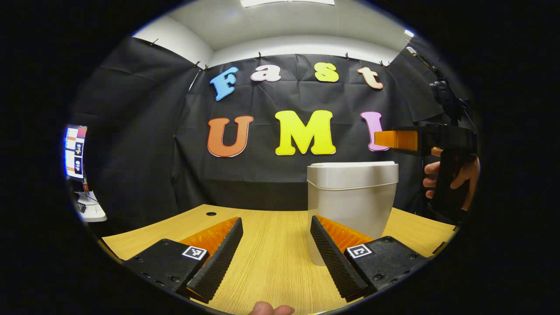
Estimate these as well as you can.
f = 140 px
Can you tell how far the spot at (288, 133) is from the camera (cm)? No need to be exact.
Around 75 cm.
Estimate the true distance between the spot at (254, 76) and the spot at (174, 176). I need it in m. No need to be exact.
Around 0.94 m.
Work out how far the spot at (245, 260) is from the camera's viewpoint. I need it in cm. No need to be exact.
Around 25 cm.
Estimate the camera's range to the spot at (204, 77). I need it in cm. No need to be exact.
Around 83 cm.
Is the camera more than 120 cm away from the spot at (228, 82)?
No.
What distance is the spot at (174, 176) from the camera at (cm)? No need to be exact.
Around 70 cm.
